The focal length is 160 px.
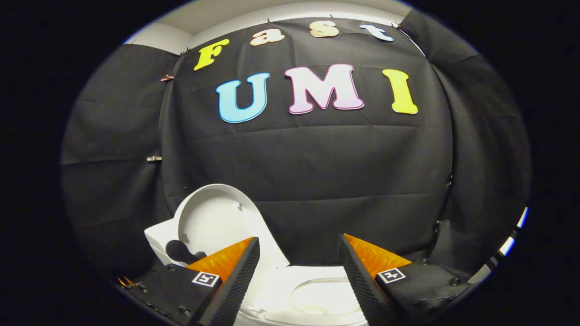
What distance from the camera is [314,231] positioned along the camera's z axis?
0.73 m

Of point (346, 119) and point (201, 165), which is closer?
point (346, 119)

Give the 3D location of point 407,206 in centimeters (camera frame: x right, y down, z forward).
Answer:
(59.4, 24.1, 64.1)

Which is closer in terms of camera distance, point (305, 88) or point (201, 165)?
point (305, 88)

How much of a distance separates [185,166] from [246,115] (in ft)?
1.71

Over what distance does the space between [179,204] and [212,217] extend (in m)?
0.74

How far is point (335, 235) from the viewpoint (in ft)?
2.35

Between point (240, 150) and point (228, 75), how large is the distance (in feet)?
1.82

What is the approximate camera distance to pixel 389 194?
66.2 cm

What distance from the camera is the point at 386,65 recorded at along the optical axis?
2.032 ft

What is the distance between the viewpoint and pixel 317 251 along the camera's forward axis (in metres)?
0.73

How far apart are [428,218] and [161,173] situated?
1674 mm

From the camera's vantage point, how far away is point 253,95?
76.9 centimetres

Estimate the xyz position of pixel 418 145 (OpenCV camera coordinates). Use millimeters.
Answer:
(633, -117, 618)

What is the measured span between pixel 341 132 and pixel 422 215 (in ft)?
2.26

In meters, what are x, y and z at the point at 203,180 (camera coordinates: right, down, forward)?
(-0.499, 0.108, 0.836)

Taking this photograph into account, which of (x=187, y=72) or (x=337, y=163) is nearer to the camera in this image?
(x=337, y=163)

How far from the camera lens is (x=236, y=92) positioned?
78.5 cm

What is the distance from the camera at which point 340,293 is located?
1.138ft

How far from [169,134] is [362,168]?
1168mm

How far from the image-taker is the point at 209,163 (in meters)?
0.82
